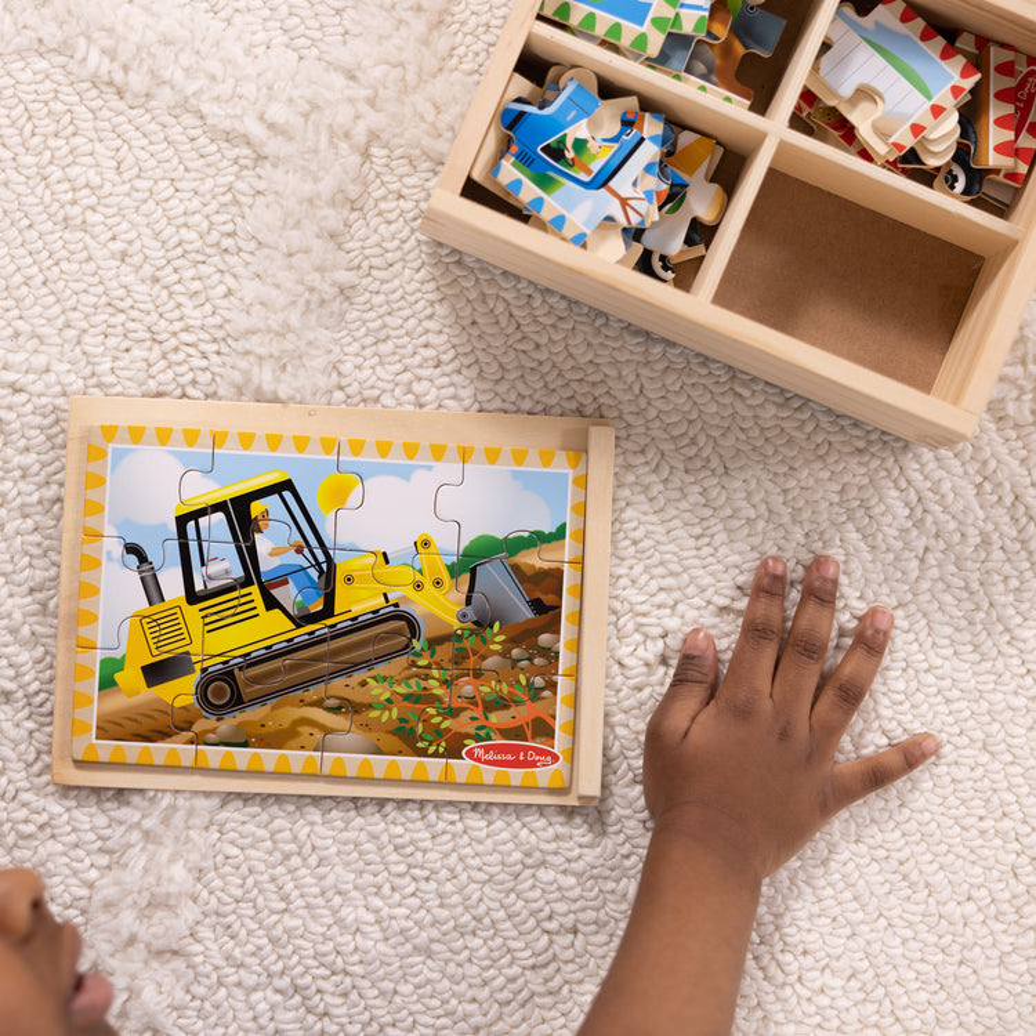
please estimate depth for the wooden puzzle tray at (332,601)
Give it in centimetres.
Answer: roughly 52.6 centimetres
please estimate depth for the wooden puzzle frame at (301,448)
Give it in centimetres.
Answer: roughly 52.6 centimetres
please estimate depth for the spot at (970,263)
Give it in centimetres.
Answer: roughly 50.7 centimetres
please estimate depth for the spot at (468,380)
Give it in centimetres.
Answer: roughly 53.0 centimetres
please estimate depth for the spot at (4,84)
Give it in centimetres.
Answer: roughly 53.0 centimetres
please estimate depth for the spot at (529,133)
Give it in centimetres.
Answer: roughly 47.8 centimetres
